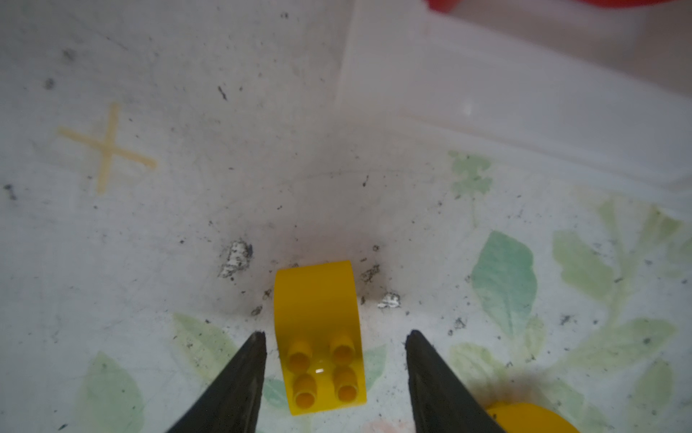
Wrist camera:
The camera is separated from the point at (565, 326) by 12.2 centimetres.
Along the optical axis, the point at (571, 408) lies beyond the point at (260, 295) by 2.8 centimetres.
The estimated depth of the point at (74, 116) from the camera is 8.6 centimetres.
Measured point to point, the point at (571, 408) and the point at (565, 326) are 5.2 centimetres apart.
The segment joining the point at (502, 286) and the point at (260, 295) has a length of 11.2 centimetres.
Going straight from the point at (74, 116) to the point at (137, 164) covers 2.5 centimetres.
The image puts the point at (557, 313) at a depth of 12.0 centimetres.
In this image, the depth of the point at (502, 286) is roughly 11.4 centimetres.
